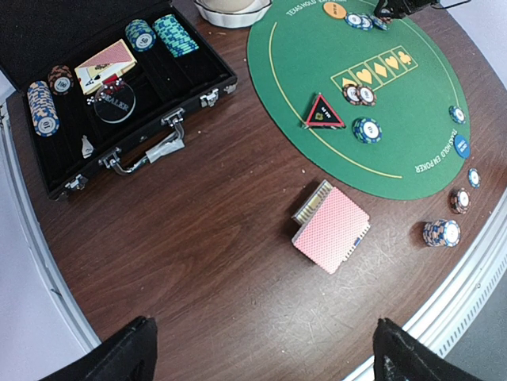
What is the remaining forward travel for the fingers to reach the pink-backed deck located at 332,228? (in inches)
8.3 inches.
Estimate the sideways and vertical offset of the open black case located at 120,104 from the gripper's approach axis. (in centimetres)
19.6 centimetres left, 7.4 centimetres up.
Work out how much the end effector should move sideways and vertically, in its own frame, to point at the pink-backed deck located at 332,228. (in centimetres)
8.5 centimetres right, 7.7 centimetres down.
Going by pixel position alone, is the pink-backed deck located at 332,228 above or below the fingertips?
Above.
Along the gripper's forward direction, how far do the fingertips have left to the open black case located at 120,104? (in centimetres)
27.6 centimetres.
